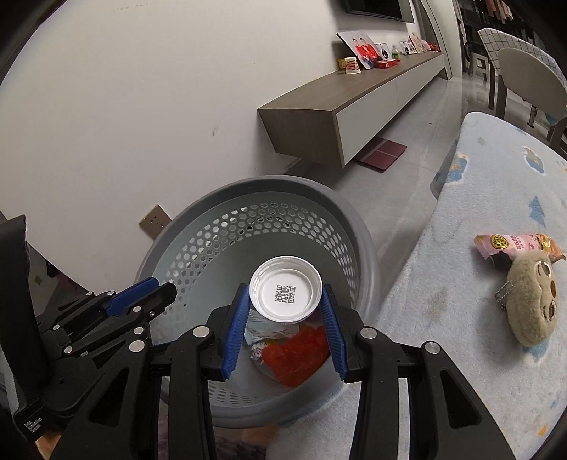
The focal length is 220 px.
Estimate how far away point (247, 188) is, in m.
0.264
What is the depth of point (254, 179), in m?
0.255
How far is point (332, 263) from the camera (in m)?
0.267
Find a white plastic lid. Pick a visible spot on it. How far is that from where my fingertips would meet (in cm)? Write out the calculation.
Where the fingertips would meet: at (286, 301), depth ≈ 12.9 cm
White plastic lid: at (286, 286), depth ≈ 12.5 cm
Forward = object depth - fingertip depth = 12.5 - 12.9 = -0.4 cm
Right of the fingertips ≈ 0.0 cm
Down from the fingertips ≈ -1.0 cm
Total distance = √(forward² + right² + down²) = √((-0.4)² + 0.0² + (-1.0)²) = 1.1 cm
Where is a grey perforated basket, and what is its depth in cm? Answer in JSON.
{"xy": [211, 249], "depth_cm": 31.1}
